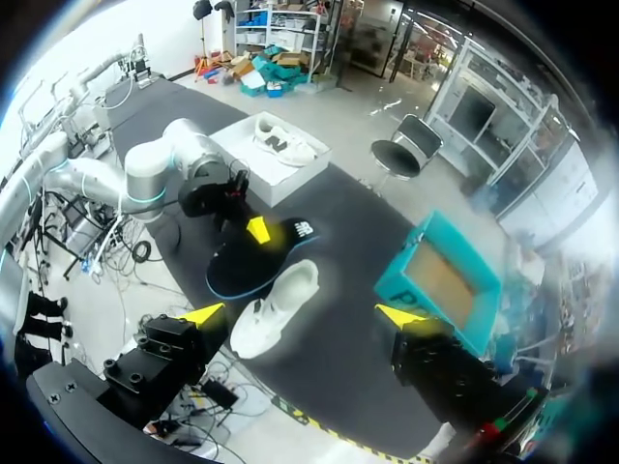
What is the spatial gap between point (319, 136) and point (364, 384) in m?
2.262

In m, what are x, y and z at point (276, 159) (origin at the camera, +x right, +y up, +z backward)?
(-0.106, 0.293, -0.758)

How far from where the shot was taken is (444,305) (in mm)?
541

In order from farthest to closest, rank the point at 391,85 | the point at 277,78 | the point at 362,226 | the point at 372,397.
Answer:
1. the point at 391,85
2. the point at 277,78
3. the point at 362,226
4. the point at 372,397

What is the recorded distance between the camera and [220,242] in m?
0.578

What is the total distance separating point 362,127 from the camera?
233.8 cm

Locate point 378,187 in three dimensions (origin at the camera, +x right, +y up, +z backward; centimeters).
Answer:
(62.1, 38.7, -157.3)

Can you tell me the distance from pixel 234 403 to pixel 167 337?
1.234m

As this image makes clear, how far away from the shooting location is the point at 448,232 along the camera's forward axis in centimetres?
54.4

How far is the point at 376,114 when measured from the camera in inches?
102.52

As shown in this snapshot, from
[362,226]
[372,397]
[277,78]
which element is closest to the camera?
[372,397]

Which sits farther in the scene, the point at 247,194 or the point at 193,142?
the point at 247,194

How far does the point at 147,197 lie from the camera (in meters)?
0.326

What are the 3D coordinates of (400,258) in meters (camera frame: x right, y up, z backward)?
(0.271, -0.068, -0.519)

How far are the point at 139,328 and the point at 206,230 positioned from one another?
1177 millimetres

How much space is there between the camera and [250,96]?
99.78 inches

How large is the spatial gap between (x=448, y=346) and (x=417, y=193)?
85.14 inches

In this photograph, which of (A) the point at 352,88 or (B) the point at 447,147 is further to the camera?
(A) the point at 352,88

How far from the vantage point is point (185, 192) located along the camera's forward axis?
27.7 cm

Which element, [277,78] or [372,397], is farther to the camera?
[277,78]

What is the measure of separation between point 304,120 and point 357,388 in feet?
8.525

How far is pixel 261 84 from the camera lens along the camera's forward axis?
2.469 m

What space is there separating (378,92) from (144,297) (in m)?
4.707
